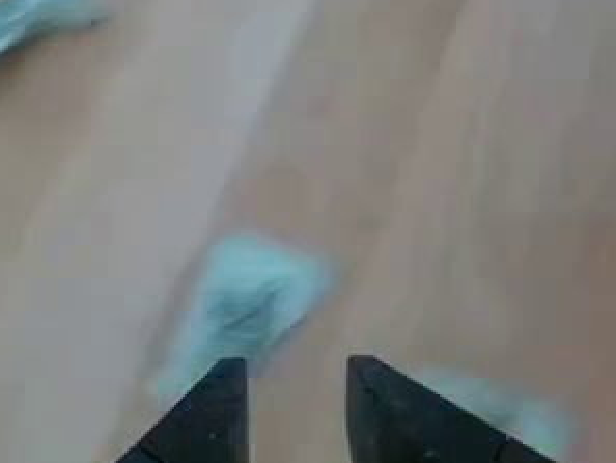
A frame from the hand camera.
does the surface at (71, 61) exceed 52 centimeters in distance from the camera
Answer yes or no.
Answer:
No
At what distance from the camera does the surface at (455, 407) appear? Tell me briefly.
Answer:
8.7 centimeters, roughly.
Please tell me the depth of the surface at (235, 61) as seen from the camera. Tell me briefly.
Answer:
Around 21.8 centimeters.
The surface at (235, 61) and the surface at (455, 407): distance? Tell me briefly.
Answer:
About 15.9 centimeters.
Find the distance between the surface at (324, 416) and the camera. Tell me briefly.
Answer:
18.6 centimeters from the camera.
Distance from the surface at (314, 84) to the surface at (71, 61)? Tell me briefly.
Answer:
Around 7.8 centimeters.
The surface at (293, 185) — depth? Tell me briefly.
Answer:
Depth: 20.7 centimeters.
